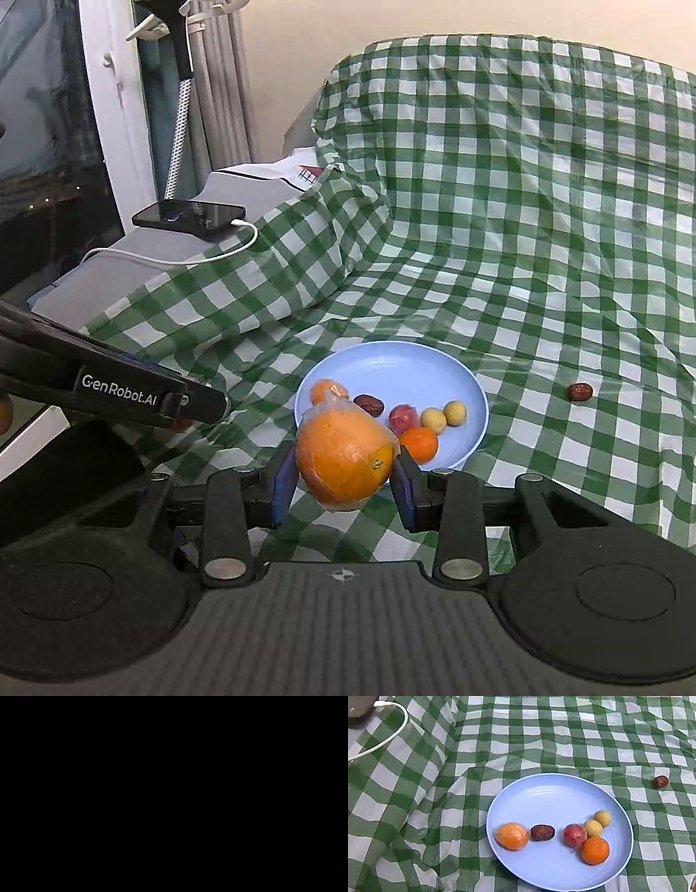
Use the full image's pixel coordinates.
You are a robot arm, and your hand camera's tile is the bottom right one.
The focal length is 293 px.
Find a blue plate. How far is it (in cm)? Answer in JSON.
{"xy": [543, 796], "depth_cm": 44.0}
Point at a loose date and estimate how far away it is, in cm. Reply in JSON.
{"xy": [659, 781], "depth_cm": 48.4}
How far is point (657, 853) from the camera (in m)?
0.40
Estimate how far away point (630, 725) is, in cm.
59.5
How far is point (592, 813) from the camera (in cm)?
42.9
